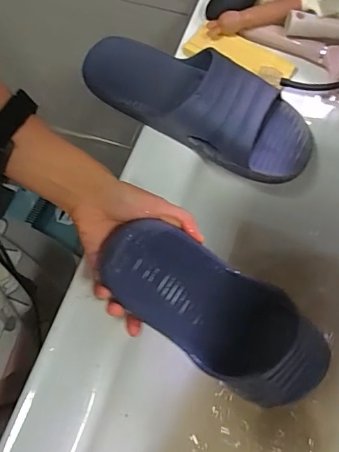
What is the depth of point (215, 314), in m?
0.365
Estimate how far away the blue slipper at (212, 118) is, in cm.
47.7
